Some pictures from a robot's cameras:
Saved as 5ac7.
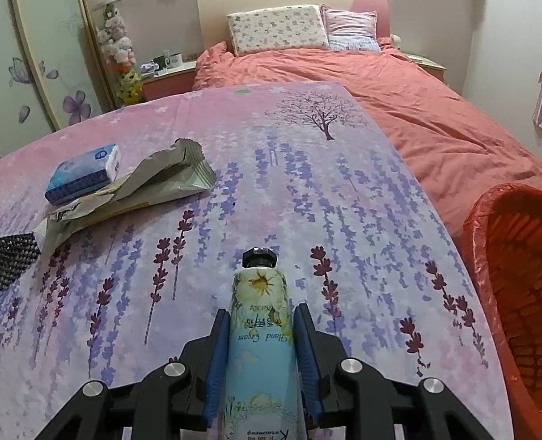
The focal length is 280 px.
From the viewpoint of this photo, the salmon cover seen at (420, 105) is 96.5 centimetres away.
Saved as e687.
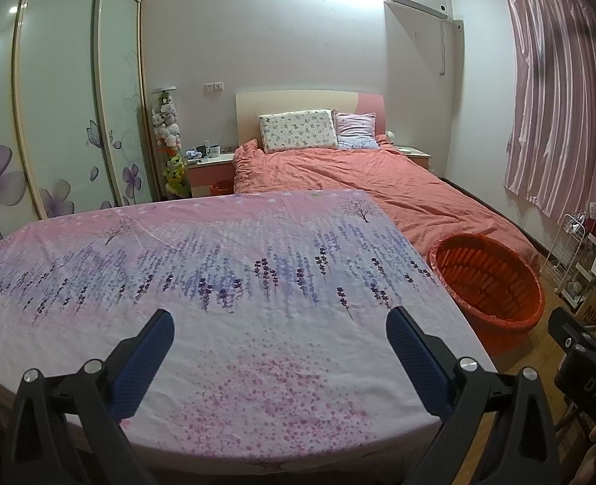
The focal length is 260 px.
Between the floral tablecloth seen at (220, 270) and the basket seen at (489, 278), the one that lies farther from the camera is the basket.
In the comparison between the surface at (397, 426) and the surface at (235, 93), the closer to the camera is the surface at (397, 426).
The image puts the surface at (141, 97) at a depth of 174.2 centimetres.
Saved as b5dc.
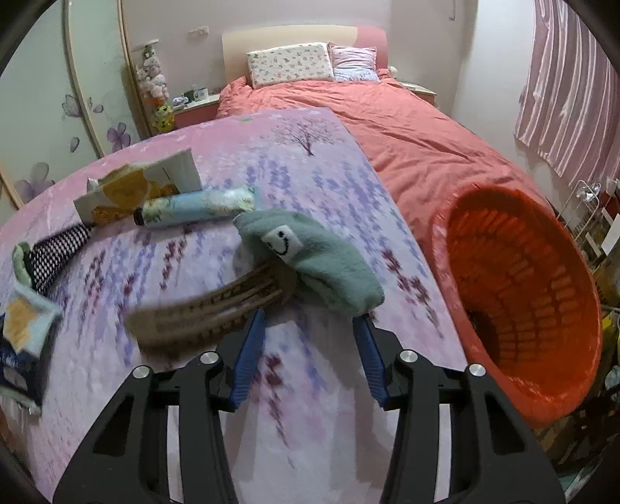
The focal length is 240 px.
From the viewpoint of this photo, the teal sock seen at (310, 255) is 12.3 centimetres away.
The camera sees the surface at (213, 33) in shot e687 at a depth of 165.1 centimetres.
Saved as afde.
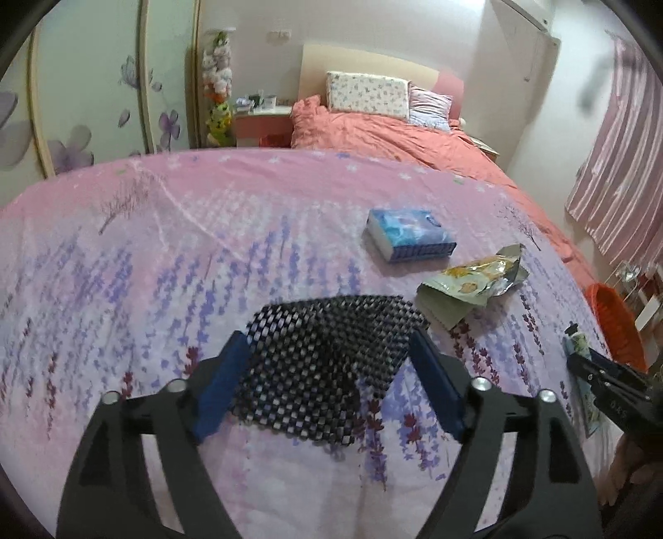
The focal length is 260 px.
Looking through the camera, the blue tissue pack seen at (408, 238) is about 19.9 centimetres away.
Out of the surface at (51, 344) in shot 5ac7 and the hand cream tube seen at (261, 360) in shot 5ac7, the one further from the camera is the surface at (51, 344) in shot 5ac7.
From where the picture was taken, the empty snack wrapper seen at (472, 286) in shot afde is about 16.9 centimetres away.
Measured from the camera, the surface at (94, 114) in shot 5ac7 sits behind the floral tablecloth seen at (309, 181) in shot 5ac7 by 145.2 centimetres.
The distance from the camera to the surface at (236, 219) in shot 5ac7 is 17.1 centimetres.
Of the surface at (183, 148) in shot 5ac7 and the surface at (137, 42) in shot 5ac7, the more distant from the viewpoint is the surface at (137, 42) in shot 5ac7.
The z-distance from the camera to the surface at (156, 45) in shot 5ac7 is 168.5 centimetres.
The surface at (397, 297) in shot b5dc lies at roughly 13.5 centimetres from the camera.
